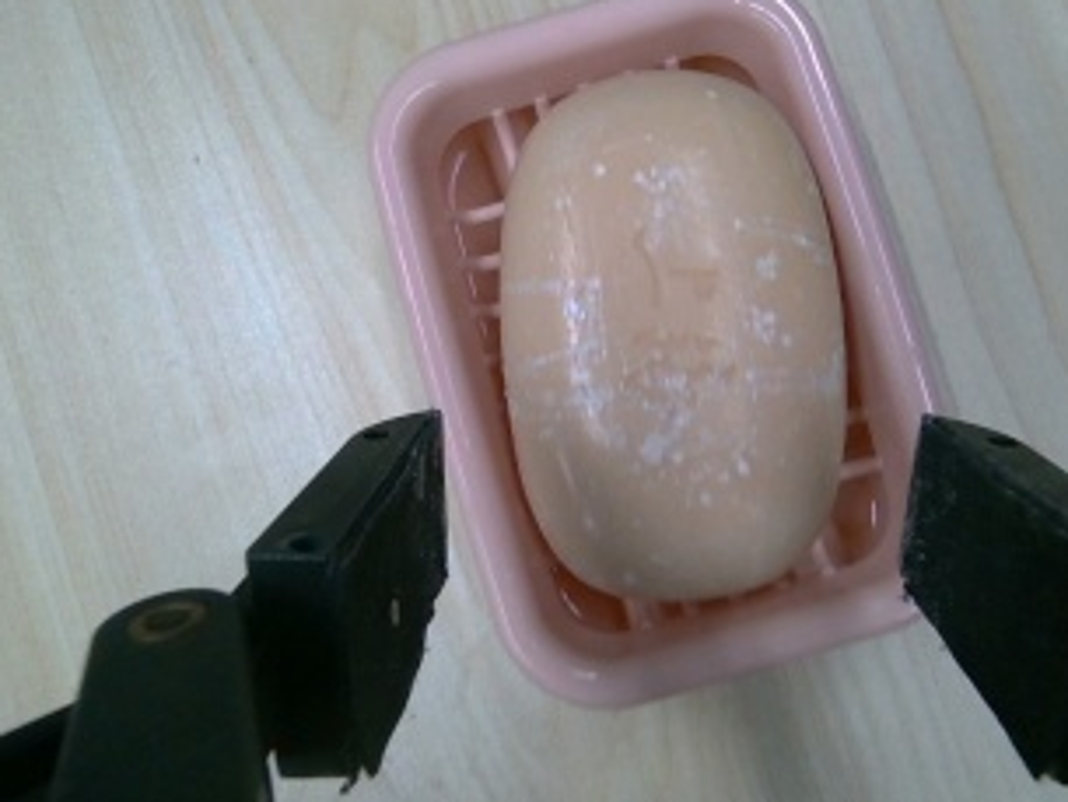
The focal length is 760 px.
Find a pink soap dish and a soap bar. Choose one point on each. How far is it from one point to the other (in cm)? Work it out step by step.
Pink soap dish: pixel (614, 653), depth ≈ 13.2 cm
Soap bar: pixel (670, 320), depth ≈ 12.1 cm
Difference in the image plane ≈ 5.7 cm
Depth difference = 13.2 − 12.1 = 1.1 cm
Straight-line distance = √(difference in the image plane² + depth difference²) = √(5.7² + 1.1²) = 5.8 cm
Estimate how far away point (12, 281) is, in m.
0.172
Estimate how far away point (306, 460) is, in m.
0.168
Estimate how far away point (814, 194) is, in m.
0.130
